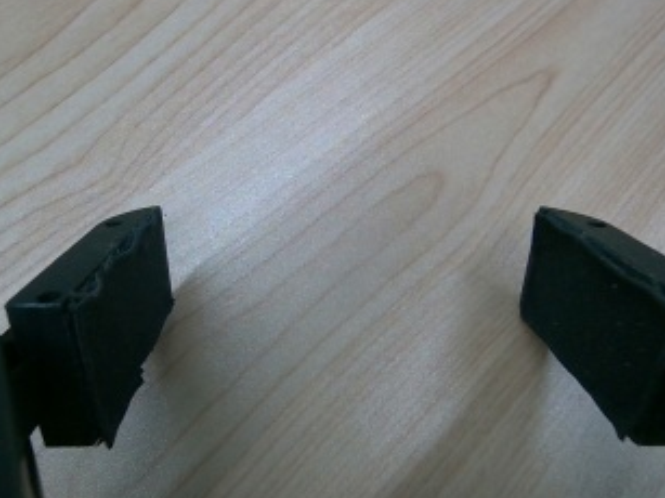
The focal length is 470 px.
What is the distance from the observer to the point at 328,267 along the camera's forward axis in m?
0.107

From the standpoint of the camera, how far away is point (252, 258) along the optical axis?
10.7cm

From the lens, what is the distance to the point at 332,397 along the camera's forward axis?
9.6cm

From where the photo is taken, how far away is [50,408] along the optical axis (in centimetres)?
6.2

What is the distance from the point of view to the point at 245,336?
100mm

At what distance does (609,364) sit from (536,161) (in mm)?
62

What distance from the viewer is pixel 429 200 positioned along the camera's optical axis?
0.115 m

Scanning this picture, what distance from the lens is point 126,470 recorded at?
3.50 inches

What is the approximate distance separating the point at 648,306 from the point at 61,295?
0.263 ft

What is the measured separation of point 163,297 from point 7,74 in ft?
0.293

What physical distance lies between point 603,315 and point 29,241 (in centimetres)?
11.8

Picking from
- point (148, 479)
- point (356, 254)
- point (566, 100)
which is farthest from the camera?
point (566, 100)

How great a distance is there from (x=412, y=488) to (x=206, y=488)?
0.129 feet

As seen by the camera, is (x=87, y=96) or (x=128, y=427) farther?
(x=87, y=96)

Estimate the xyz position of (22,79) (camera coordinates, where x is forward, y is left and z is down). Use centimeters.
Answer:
(12.6, 8.6, -4.7)

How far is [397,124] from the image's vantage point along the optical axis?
124 millimetres

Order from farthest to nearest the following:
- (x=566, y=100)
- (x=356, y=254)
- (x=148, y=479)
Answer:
(x=566, y=100), (x=356, y=254), (x=148, y=479)

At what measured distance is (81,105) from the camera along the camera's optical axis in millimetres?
123

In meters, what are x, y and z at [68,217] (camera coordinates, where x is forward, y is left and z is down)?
(0.110, 0.063, -0.008)

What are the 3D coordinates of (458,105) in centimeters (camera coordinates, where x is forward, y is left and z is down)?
(12.8, -3.4, -3.9)

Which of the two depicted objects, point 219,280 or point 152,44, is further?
point 152,44

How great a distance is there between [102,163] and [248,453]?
0.078m
